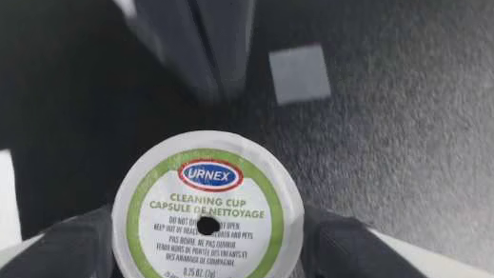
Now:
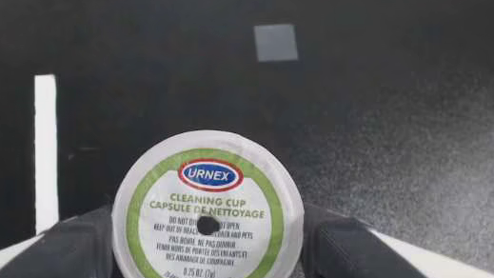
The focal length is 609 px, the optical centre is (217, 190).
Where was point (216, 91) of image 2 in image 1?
hidden
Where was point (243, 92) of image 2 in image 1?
hidden
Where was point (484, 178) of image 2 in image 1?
out of view
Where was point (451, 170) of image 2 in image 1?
out of view
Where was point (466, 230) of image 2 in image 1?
out of view
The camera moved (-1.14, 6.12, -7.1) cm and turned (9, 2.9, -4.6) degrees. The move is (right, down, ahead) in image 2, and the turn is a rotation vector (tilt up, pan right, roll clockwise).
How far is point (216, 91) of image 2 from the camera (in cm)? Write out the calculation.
Same point in image 1: hidden, so can't triangulate
Depth by eye ~ 26.8 cm
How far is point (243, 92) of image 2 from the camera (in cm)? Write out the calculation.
Same point in image 1: hidden, so can't triangulate
Depth by eye ~ 26.9 cm
